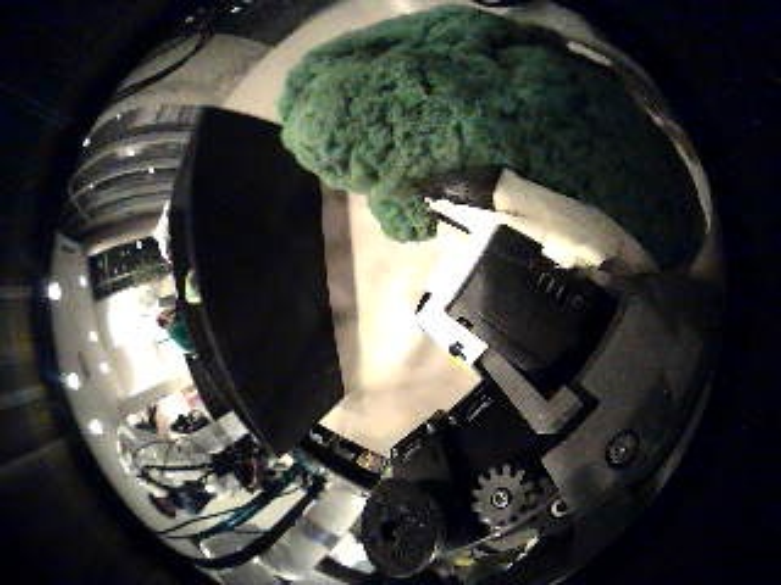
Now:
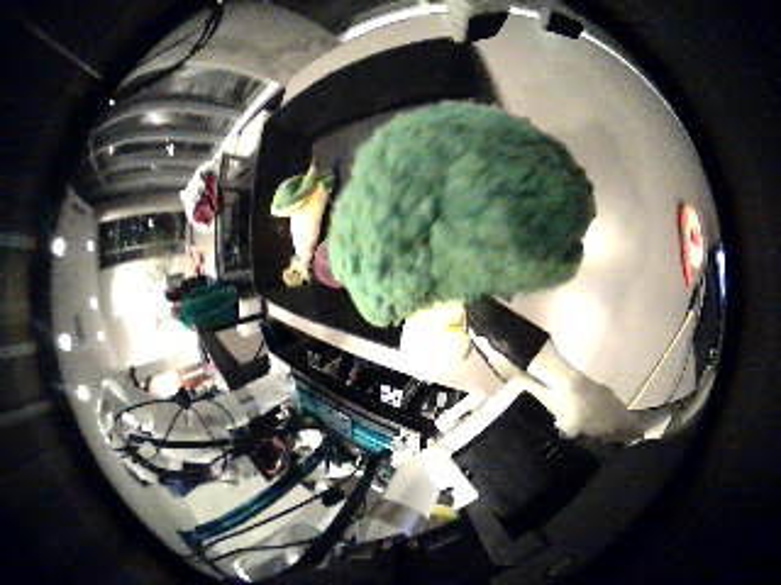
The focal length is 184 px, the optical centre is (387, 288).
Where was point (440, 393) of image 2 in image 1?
hidden
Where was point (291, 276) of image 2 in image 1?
hidden
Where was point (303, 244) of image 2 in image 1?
hidden
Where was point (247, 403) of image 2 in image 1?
[221, 434]
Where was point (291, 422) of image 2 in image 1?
[264, 445]
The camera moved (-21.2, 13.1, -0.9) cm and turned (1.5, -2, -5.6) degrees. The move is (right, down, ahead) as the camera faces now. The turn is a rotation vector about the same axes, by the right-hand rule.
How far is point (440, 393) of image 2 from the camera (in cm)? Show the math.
Match in image 1: hidden, so can't triangulate
Estimated depth ≈ 65.6 cm
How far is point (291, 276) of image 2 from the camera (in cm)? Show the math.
Match in image 1: hidden, so can't triangulate
Estimated depth ≈ 39.0 cm
